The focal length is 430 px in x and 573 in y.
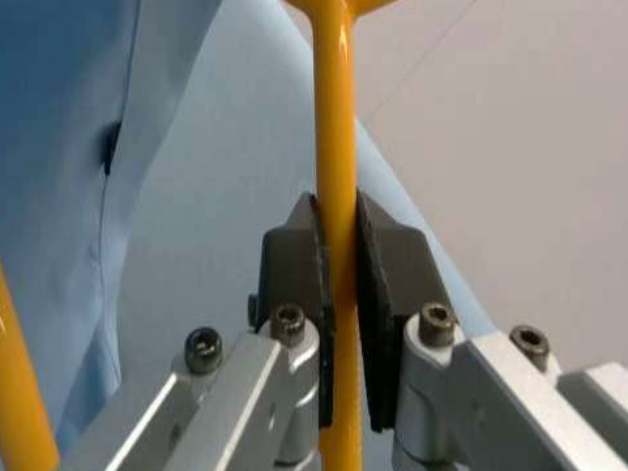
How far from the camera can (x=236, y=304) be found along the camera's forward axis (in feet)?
1.61

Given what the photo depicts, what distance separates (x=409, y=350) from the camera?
0.09 metres

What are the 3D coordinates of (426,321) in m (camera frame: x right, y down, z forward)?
(0.023, 0.013, 0.088)

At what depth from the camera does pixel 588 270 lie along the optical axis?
563 mm

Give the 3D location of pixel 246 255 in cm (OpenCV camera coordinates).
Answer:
(-8.0, 1.7, 49.7)

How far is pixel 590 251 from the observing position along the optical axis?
1.852 ft

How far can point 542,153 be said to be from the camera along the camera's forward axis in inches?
23.03

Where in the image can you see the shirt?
(13,55)

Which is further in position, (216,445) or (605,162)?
(605,162)

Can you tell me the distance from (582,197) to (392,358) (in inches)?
23.08

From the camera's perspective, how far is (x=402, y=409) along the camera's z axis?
94mm

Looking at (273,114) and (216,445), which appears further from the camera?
(273,114)

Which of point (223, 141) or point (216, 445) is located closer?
point (216, 445)

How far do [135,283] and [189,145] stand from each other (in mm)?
148

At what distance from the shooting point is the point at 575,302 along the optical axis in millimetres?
563

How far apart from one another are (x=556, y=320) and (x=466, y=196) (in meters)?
0.17

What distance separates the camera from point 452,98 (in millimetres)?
617
